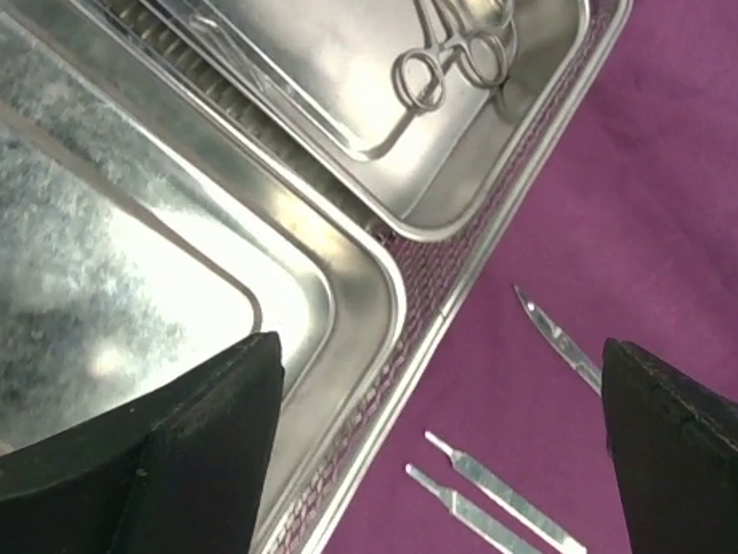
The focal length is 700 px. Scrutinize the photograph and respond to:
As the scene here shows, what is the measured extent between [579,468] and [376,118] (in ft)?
0.699

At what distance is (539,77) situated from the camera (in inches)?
12.01

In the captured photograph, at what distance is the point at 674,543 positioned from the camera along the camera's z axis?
0.318 feet

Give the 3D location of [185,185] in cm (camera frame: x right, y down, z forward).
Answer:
(-6.8, -3.5, 27.0)

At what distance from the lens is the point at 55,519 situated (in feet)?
0.224

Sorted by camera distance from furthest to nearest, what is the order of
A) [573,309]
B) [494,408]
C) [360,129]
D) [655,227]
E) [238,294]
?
1. [655,227]
2. [573,309]
3. [494,408]
4. [360,129]
5. [238,294]

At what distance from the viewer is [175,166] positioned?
0.269m

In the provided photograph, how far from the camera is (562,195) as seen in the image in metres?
0.364

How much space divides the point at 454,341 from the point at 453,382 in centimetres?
2.0

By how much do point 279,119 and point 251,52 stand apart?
58mm

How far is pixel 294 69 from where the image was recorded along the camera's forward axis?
29.1cm

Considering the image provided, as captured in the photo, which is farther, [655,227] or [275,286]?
[655,227]

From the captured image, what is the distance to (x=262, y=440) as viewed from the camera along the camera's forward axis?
0.138m

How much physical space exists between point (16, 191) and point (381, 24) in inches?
6.41

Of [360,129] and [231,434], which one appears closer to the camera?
[231,434]

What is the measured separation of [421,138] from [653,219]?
0.552 ft

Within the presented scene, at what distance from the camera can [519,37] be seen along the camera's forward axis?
1.119 feet

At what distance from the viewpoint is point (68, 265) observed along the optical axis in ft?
0.827

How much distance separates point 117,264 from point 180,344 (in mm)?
37

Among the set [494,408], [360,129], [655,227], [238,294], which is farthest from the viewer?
[655,227]

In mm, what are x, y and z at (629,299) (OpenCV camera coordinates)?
(151, 13, 387)

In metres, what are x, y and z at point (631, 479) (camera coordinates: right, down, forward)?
(0.047, 0.036, 0.120)

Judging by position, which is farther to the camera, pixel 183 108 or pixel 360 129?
pixel 360 129
